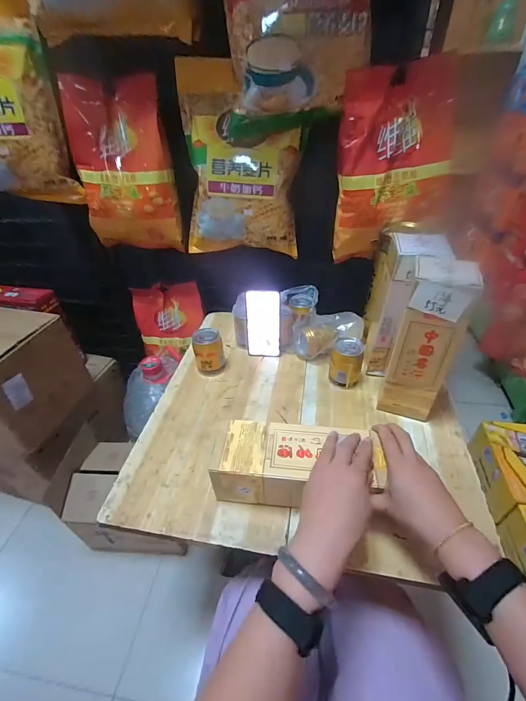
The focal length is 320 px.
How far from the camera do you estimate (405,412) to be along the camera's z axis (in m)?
0.617

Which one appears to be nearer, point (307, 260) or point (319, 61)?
point (319, 61)

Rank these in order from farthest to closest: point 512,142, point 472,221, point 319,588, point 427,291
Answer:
point 472,221 > point 512,142 > point 427,291 > point 319,588

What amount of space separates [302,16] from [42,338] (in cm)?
85.1

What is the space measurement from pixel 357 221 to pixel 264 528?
24.36 inches

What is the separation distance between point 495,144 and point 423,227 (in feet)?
1.480

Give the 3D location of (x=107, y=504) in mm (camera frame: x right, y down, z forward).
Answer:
(-247, 245, 516)

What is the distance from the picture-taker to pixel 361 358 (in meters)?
0.649

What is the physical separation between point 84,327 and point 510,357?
1575mm

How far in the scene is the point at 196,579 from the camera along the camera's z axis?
94.3cm

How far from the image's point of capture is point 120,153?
720 mm

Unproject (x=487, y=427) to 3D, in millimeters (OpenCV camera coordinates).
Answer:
(706, 241, 1021)

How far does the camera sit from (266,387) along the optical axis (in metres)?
0.690

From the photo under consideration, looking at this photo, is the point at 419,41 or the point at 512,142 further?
the point at 512,142

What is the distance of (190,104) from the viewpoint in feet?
2.223

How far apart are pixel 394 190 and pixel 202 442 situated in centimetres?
64.1

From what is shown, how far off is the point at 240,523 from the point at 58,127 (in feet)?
2.860

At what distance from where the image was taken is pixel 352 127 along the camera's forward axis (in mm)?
617

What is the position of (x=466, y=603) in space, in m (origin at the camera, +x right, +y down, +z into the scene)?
(0.203, 0.253, 0.324)

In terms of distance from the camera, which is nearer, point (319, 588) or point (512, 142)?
point (319, 588)

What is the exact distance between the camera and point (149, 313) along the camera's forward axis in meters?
0.995

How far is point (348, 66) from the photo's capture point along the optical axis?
56.6 cm

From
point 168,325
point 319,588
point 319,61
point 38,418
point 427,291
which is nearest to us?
point 319,588
